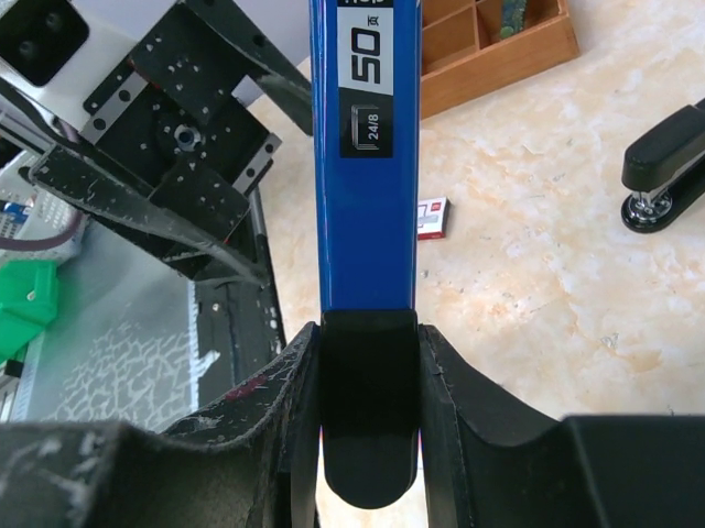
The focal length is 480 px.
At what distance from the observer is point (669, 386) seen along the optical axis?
0.931ft

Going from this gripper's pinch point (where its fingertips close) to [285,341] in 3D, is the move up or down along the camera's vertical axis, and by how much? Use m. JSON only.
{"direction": "down", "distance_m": 0.060}

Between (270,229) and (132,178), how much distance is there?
0.342 meters

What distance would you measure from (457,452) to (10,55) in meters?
0.262

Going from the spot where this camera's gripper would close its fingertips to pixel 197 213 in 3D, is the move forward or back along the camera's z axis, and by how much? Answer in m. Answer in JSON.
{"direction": "forward", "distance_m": 0.137}

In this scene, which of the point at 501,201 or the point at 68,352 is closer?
the point at 501,201

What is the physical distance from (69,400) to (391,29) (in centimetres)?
74.1

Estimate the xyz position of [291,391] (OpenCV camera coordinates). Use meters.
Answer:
(-0.012, 0.025, 0.093)

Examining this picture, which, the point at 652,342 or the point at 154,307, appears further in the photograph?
the point at 154,307

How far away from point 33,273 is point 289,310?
0.604 metres

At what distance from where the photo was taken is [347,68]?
0.113 meters

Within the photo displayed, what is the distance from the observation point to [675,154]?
0.935ft

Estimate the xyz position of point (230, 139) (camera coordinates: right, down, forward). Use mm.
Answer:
(-74, -77, 299)

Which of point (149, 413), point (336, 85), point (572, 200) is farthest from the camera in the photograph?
point (149, 413)

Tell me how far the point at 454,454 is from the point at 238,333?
1.636 ft

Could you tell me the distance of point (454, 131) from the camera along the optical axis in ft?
1.658

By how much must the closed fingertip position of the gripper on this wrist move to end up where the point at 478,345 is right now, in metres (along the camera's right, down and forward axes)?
(0.094, 0.044, 0.226)

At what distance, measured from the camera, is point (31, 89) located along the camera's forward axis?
0.248 m

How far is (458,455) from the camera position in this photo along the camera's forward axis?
0.229ft

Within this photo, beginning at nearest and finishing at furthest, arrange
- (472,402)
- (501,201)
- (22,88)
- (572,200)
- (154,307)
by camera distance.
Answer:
(472,402) < (22,88) < (572,200) < (501,201) < (154,307)

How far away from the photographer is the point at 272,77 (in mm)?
261

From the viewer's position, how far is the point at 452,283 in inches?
16.40

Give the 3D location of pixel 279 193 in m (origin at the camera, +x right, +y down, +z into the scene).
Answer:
(-0.096, -0.095, 0.647)

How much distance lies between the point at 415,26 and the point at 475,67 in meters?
0.409

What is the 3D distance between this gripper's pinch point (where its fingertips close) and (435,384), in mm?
54

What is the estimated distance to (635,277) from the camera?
326 millimetres

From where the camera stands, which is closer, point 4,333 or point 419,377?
point 419,377
